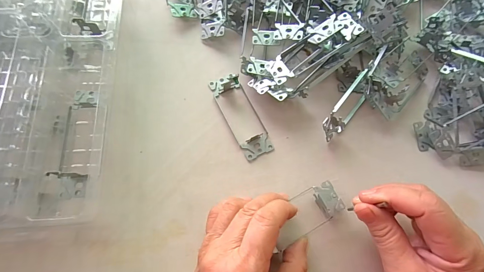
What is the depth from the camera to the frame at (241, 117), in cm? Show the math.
Opposite edges: (221, 77), (261, 155)
True size across the line of sight ≈ 9.8 cm
Apparent size = √((261 - 221)² + (155 - 77)²) = 88 px
Focal length ≈ 270 px
Distance from the camera = focal length × true size / apparent size = 270 × 9.8 / 88 = 30.1 cm
